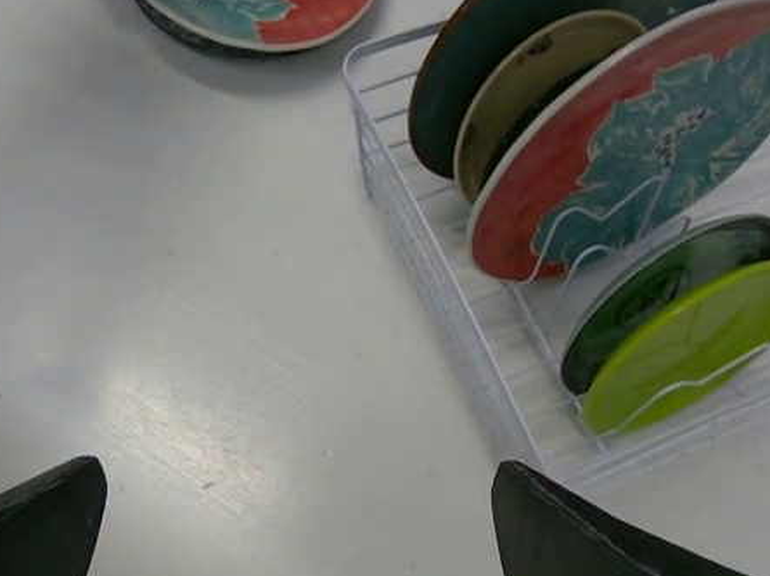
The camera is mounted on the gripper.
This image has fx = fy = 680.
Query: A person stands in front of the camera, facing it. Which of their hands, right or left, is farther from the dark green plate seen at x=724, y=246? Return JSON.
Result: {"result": "right"}
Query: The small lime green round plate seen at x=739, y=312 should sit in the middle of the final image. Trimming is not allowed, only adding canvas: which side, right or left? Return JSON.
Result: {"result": "right"}
